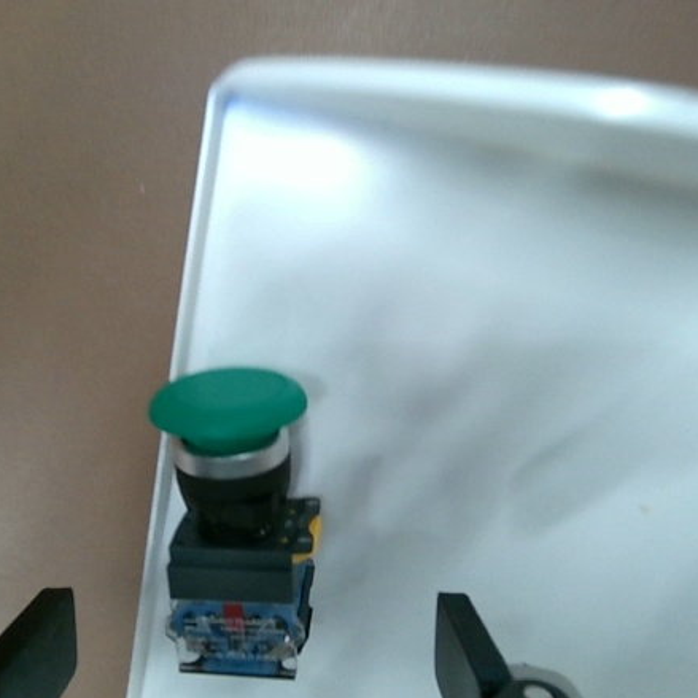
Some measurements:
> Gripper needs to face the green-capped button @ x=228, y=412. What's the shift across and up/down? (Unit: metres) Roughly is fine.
0.01 m to the left, 0.05 m up
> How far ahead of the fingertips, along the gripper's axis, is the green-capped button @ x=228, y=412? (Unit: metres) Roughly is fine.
about 0.03 m
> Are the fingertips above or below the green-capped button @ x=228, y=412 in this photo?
below
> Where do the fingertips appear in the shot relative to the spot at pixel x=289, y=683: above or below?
above
